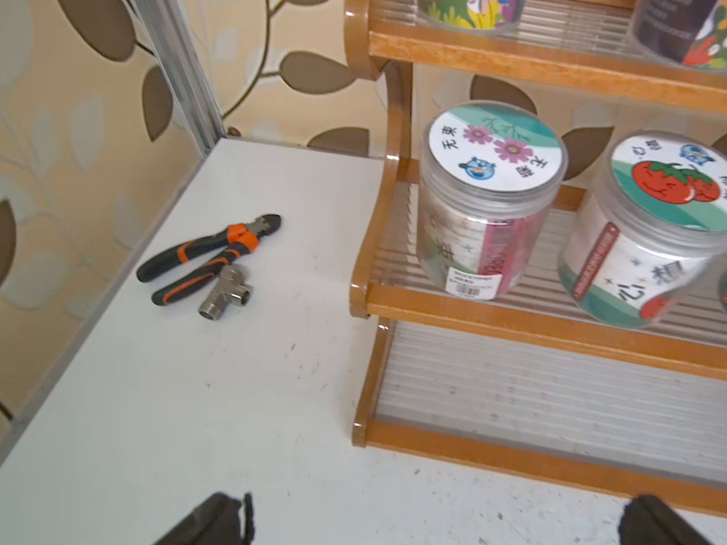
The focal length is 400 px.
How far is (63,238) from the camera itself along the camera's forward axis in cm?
48.3

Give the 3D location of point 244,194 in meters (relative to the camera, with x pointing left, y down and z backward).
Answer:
(0.149, -0.095, -0.570)

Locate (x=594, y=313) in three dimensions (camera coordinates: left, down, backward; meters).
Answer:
(-0.153, 0.025, -0.240)

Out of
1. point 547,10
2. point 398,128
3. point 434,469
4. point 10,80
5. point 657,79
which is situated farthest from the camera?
point 10,80

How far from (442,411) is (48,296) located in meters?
0.416

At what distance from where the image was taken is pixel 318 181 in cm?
58.0

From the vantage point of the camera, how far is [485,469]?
328mm

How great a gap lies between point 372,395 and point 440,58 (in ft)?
0.843

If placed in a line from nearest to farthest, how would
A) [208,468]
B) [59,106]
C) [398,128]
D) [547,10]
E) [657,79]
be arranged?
1. [657,79]
2. [547,10]
3. [398,128]
4. [208,468]
5. [59,106]

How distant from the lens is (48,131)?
0.451 meters

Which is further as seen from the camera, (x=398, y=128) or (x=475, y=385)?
(x=475, y=385)

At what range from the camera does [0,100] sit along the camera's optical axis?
0.404 m

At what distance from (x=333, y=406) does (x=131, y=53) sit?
0.458 m

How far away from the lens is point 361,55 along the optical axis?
7.16 inches

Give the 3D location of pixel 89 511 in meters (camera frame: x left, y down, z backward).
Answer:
(0.213, 0.180, -0.357)

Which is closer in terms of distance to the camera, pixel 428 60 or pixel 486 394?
pixel 428 60

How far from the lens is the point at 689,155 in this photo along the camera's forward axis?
0.203m

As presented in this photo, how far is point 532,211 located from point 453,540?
0.259m

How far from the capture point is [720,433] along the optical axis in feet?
1.071

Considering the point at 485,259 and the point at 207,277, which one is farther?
the point at 207,277

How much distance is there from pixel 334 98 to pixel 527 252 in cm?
42.6

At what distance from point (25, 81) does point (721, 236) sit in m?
0.553

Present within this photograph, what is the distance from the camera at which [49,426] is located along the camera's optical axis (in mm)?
404
